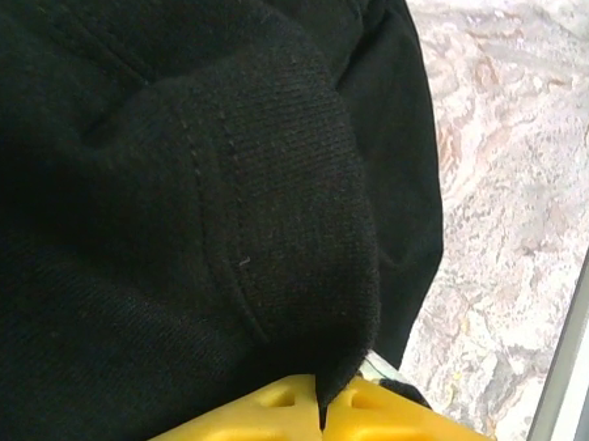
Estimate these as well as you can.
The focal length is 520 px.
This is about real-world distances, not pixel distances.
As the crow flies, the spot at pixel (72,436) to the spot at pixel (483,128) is 20.4 cm.
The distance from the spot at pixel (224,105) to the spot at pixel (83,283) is 3.0 cm.
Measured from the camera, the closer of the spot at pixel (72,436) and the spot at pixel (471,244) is the spot at pixel (72,436).
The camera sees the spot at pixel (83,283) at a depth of 6.9 cm.
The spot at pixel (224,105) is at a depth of 6.8 cm.
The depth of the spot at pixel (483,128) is 22.4 cm.
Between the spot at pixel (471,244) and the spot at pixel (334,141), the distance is 14.5 cm.
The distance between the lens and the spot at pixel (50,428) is 7.0 cm.
